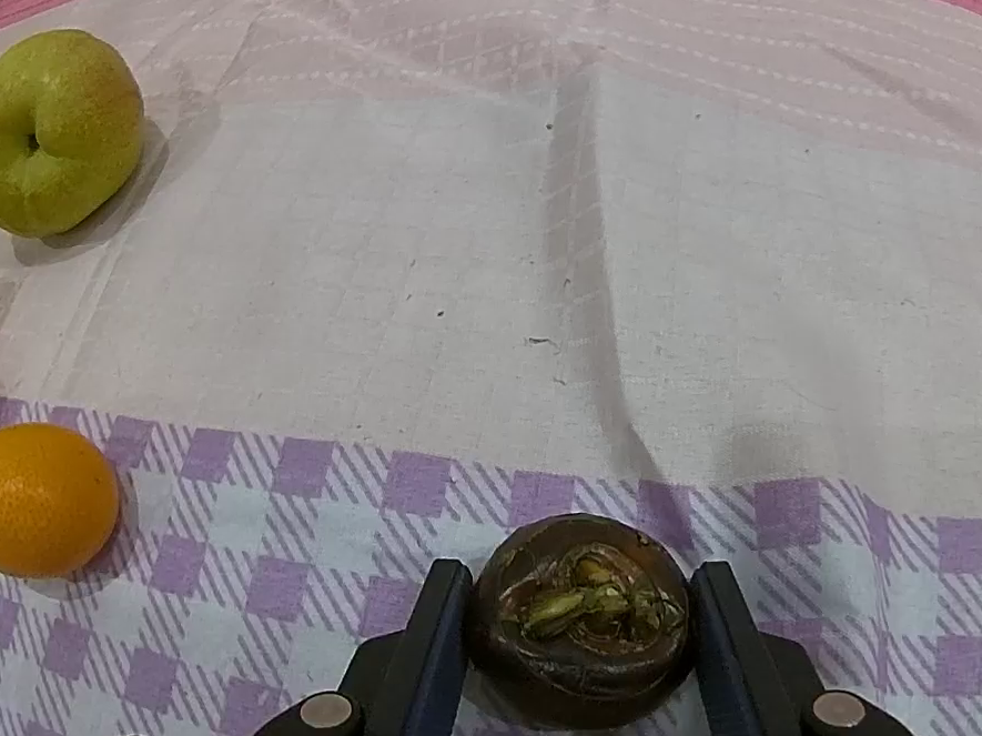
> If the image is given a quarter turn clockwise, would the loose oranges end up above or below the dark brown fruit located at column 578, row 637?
above
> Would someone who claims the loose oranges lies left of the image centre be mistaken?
no
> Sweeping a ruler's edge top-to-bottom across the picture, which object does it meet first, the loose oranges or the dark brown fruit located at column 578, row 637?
the loose oranges
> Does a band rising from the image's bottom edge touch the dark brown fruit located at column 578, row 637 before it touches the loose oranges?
yes
